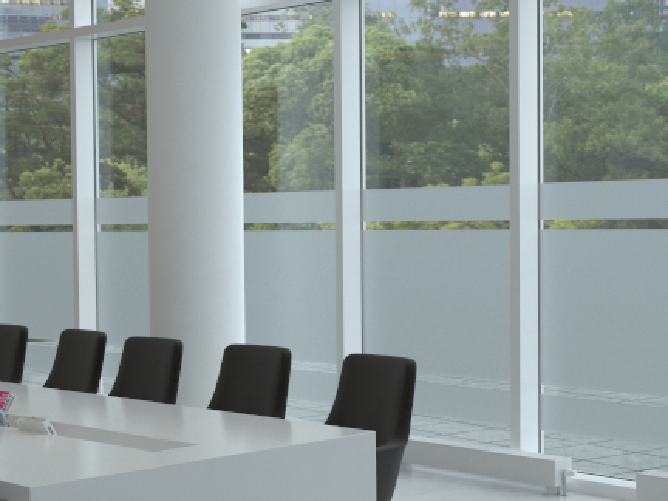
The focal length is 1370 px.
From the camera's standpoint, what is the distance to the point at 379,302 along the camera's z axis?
9300 mm

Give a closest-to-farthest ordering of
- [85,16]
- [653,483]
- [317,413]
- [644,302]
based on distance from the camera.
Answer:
[653,483] < [644,302] < [317,413] < [85,16]

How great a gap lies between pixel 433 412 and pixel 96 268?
395 centimetres

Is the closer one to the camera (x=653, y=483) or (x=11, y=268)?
(x=653, y=483)

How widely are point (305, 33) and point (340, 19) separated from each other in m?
0.58

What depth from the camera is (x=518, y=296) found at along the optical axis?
8.14 meters

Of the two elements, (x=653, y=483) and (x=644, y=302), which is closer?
(x=653, y=483)

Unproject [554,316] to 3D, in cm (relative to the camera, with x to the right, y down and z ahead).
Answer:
(132, 39, 814)

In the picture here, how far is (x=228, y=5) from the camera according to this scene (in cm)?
959

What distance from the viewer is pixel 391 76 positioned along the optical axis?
9.18 metres

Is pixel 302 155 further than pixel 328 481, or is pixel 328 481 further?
pixel 302 155

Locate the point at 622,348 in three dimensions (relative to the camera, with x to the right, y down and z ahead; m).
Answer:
(1.65, 0.56, 7.75)

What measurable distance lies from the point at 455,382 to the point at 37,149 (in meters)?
5.17

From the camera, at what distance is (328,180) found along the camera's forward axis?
31.7 feet

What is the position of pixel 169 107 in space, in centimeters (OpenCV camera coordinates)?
(-111, -97, 950)

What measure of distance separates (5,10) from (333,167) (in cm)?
445

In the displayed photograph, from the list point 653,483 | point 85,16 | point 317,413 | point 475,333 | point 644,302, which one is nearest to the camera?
point 653,483

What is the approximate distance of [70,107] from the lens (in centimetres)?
1196

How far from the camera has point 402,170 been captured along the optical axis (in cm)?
911

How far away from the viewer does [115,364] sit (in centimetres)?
1158

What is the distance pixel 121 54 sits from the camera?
11.4 m

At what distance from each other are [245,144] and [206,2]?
4.12ft

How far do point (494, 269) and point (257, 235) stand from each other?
2.35 m
